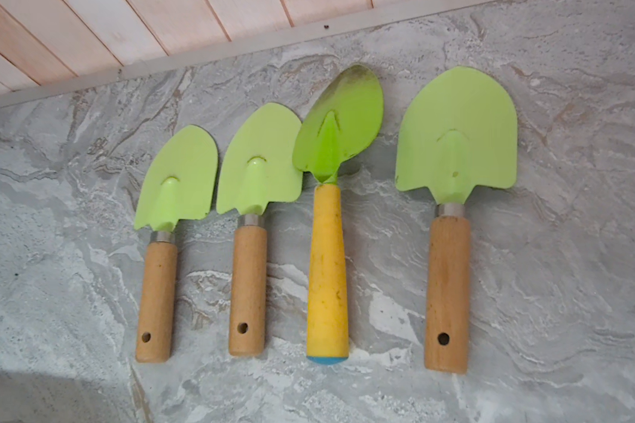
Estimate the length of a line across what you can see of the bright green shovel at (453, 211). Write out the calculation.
Physical span ≈ 18.9 cm
Edges: (442, 370), (463, 67)
Span in pixels = √((463 − 442)² + (370 − 67)²) = 304 px
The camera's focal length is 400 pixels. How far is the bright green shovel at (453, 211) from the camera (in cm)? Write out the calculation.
Distance = focal length × physical span / span in pixels = 400 × 18.9 / 304 = 24.9 cm
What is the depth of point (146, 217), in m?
0.317
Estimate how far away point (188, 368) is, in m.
0.281
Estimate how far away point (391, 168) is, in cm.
27.7
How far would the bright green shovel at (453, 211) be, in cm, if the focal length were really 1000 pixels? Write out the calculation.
Distance = focal length × physical span / span in pixels = 1000 × 18.9 / 304 = 62.2 cm
